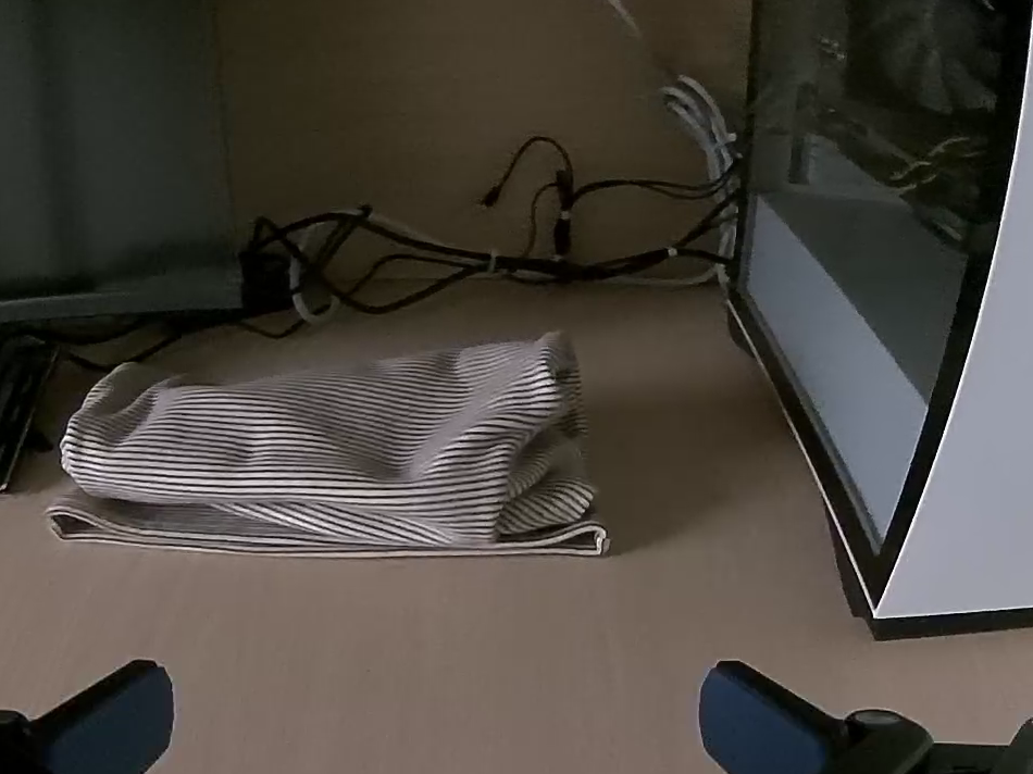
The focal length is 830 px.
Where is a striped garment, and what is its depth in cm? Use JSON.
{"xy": [439, 450], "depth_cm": 41.1}
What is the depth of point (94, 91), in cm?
43.7
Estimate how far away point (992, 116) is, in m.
0.225
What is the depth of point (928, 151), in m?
0.283
